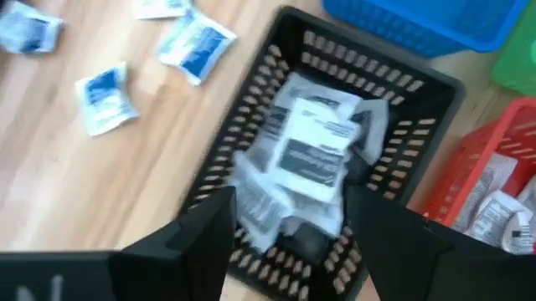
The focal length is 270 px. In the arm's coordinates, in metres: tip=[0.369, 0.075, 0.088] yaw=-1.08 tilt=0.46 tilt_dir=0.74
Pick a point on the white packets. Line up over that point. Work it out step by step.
White packets: pixel (314, 146)
Going straight down, the gripper lands at: (299, 193)
Gap right in the image ≈ 0.010 m
Gap up in the image ≈ 0.029 m
Image right, in the arm's axes = (cos(yaw), sin(yaw)) = (cos(-1.08), sin(-1.08)) = (0.471, -0.882)
Image up, in the arm's axes = (-sin(yaw), cos(yaw)) = (0.882, 0.471)
Move = gap right × image right + gap up × image up = 0.010 × (0.471, -0.882) + 0.029 × (0.882, 0.471) = (0.030, 0.005) m
New position = tip + move = (0.369, 0.075) + (0.030, 0.005) = (0.399, 0.080) m
Distance to move = √(0.030² + 0.005²) = 0.030 m
Lined up to begin with (within 0.02 m)? 0.030 ≥ 0.02, so no
